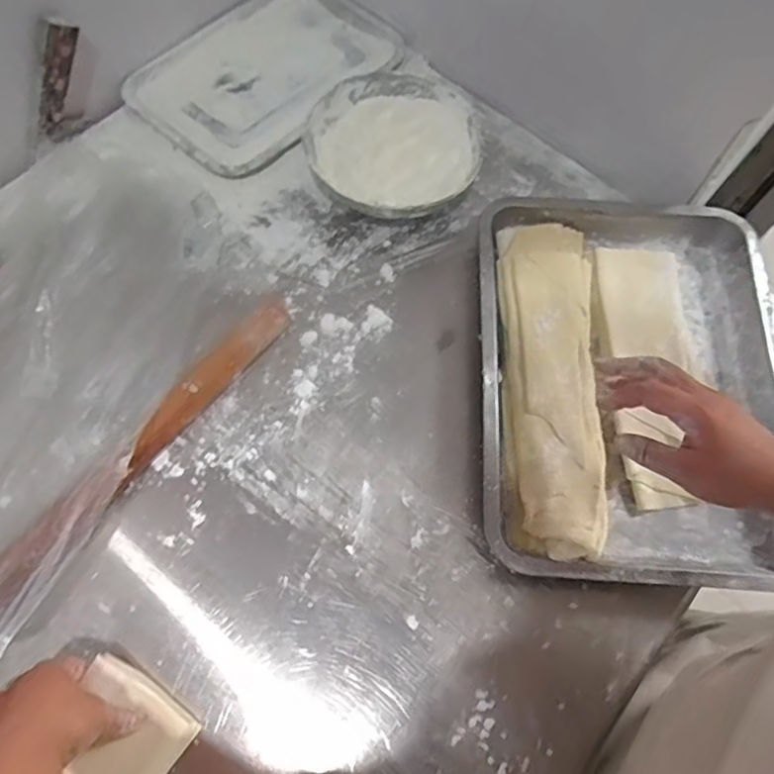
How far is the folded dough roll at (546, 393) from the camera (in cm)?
58.9
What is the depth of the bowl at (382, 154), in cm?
67.0
